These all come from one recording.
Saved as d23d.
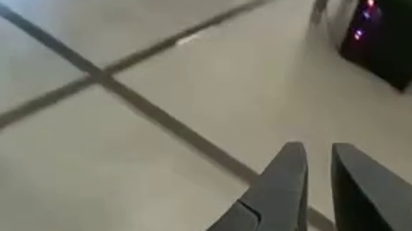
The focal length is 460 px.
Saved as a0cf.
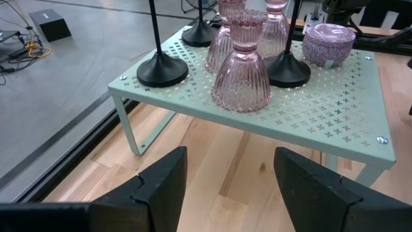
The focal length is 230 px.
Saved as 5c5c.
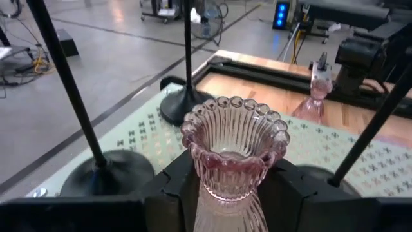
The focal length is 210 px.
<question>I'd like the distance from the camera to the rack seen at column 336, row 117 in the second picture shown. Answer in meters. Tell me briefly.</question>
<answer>Approximately 0.24 meters.</answer>
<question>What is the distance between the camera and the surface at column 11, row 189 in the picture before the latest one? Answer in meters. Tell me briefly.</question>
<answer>Close to 1.31 meters.</answer>
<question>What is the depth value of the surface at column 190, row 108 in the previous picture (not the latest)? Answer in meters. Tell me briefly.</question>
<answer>Close to 0.26 meters.</answer>
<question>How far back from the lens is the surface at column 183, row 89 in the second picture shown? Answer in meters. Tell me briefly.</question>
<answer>Maybe 0.28 meters.</answer>
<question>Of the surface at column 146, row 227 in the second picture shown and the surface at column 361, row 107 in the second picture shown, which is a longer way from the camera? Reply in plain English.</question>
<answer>The surface at column 361, row 107 in the second picture shown.</answer>
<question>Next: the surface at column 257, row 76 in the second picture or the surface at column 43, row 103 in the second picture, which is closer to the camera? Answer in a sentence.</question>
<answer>The nearer one is the surface at column 257, row 76 in the second picture.</answer>
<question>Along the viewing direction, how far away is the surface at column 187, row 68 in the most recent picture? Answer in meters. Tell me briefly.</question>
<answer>Depth: 0.22 meters.</answer>
